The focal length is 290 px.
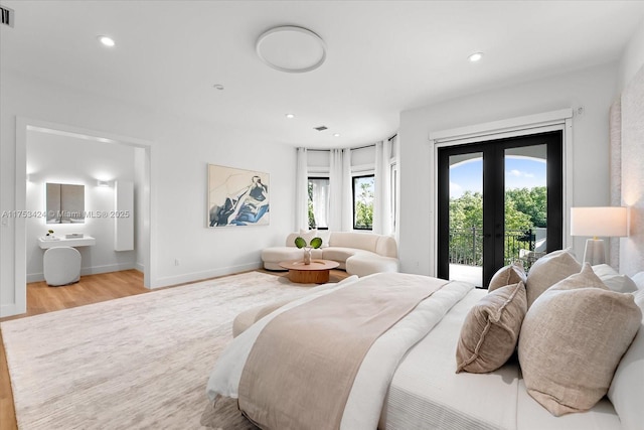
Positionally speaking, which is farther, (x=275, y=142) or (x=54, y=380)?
(x=275, y=142)

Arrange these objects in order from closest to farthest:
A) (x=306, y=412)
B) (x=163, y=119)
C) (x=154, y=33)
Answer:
(x=306, y=412) → (x=154, y=33) → (x=163, y=119)

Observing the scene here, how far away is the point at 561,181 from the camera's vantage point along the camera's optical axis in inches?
134

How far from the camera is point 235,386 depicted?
4.85 feet

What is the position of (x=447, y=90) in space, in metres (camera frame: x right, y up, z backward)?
(1.64, 1.63, -3.78)

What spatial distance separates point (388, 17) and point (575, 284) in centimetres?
231

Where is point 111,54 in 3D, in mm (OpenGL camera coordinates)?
(-2162, 1641, -2957)

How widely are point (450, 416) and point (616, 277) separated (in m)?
1.33

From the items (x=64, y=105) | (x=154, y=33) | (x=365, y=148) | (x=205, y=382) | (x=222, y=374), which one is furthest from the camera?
(x=365, y=148)

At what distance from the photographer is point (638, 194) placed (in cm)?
223

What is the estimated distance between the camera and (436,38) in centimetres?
267

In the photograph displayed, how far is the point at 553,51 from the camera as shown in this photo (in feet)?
9.48

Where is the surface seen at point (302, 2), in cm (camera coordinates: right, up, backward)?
(-15, 163, -222)

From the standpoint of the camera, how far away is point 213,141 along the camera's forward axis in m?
5.41

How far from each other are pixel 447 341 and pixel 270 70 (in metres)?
3.20

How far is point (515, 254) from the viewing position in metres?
3.73

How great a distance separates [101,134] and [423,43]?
4248 mm

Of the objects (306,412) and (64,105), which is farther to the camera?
(64,105)

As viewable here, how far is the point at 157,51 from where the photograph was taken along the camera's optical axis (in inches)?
114

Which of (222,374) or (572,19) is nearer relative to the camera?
(222,374)

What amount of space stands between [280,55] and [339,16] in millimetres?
777

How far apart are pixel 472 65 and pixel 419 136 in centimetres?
132

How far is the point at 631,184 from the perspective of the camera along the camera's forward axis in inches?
92.4
